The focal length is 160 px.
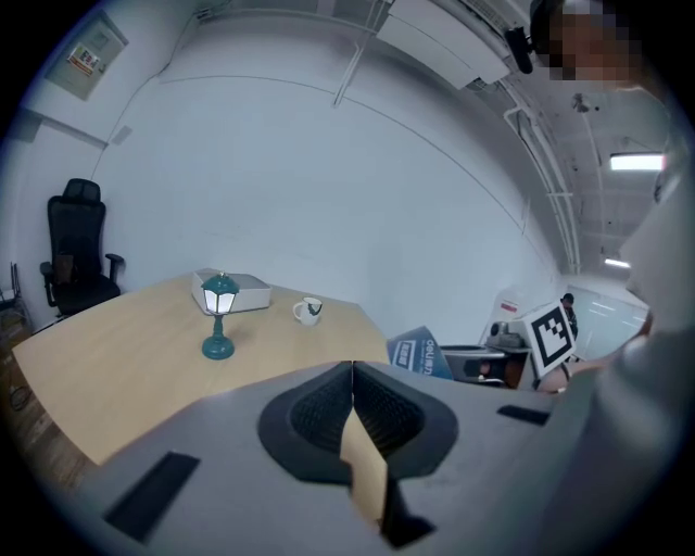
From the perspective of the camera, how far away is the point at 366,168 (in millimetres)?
926

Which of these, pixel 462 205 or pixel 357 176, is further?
pixel 462 205

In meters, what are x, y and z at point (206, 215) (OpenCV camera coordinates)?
(-0.836, -0.370, 0.749)

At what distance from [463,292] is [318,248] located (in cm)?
133.9

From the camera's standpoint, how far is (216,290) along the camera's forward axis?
262mm

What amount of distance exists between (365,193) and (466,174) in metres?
1.05

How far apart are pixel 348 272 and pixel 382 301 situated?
0.33 metres

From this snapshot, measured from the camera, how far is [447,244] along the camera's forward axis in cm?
119.1

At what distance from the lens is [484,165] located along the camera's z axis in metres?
1.20

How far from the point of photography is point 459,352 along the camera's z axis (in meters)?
0.15

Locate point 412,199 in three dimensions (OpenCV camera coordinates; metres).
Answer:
(0.441, -0.555, 1.041)

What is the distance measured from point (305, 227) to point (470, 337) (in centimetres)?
201.0

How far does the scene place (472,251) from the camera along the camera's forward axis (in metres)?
1.29

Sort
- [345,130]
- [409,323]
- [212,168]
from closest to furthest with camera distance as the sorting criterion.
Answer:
[212,168], [345,130], [409,323]

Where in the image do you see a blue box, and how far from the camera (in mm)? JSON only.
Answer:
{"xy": [418, 353], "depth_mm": 130}

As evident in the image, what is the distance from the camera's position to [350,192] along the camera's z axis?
0.93 meters

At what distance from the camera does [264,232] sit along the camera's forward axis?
86.2 centimetres

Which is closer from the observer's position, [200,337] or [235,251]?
[200,337]
